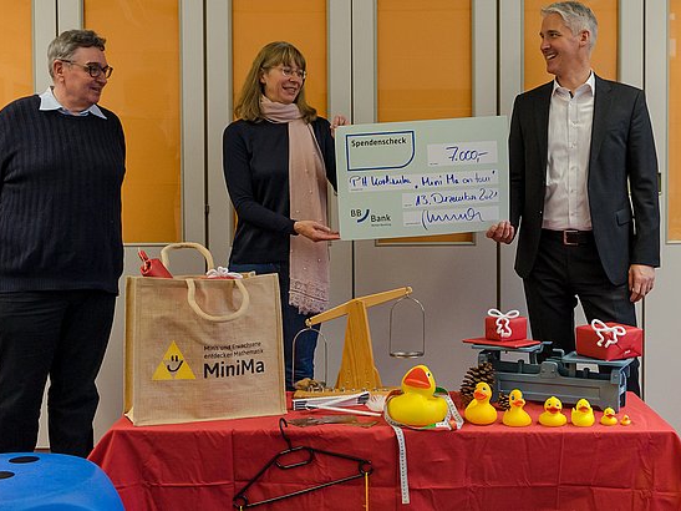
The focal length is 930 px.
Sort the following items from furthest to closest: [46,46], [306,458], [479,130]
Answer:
[46,46] → [479,130] → [306,458]

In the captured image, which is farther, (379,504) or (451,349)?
(451,349)

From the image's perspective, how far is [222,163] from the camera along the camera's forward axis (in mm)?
3799

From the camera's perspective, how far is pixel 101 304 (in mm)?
2873

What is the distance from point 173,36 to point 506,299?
5.72 ft

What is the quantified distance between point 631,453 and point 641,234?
3.47 feet

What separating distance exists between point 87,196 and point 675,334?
243cm

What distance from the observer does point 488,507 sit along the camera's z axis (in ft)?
7.06

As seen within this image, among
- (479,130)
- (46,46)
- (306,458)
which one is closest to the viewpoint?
(306,458)

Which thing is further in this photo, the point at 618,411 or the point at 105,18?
the point at 105,18

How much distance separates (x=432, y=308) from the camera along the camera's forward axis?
384 centimetres

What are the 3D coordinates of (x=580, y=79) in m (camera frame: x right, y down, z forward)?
(0.79, -0.58, 3.07)

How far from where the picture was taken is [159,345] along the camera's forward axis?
2.20 m

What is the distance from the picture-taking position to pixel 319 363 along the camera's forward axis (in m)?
3.86

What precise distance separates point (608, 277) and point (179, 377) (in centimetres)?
143

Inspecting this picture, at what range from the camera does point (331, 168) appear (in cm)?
329

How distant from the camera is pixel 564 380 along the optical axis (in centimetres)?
228

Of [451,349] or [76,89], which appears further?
[451,349]

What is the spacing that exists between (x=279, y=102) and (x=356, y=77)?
0.66 meters

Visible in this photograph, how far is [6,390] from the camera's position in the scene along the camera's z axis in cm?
276

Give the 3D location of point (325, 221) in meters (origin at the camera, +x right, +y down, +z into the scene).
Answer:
(-0.05, -0.12, 3.28)

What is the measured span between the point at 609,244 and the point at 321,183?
100 cm

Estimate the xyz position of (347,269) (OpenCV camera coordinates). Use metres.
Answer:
(0.03, 0.06, 3.83)
